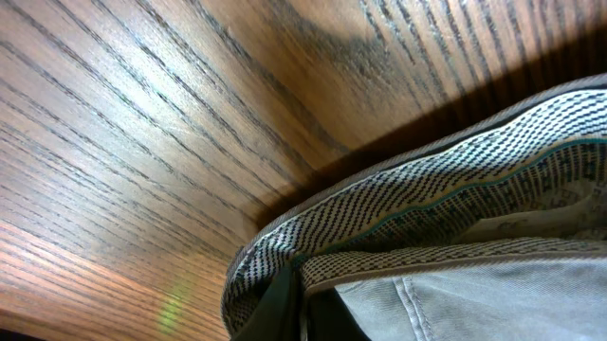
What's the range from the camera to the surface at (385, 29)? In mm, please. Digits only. 62
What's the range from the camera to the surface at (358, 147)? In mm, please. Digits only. 81
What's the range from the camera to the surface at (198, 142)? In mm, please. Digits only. 79
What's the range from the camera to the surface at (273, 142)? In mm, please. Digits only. 79
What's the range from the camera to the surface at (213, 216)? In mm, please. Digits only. 97
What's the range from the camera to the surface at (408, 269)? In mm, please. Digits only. 83
